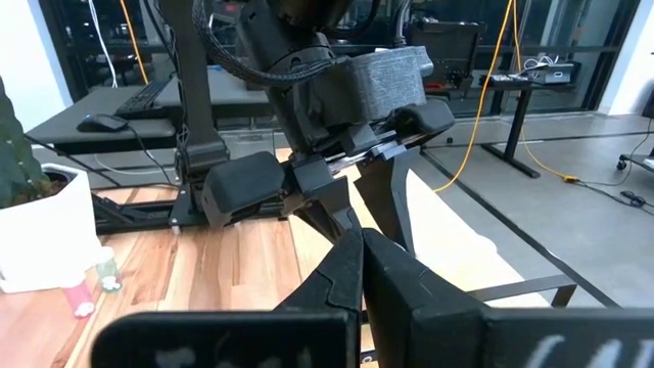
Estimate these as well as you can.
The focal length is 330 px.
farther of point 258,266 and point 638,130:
point 638,130
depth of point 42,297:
0.44 meters
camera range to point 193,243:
0.56 meters
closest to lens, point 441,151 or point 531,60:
point 531,60
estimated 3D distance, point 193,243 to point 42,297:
0.20 meters
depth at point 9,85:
2.77 meters
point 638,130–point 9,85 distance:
6.48 meters
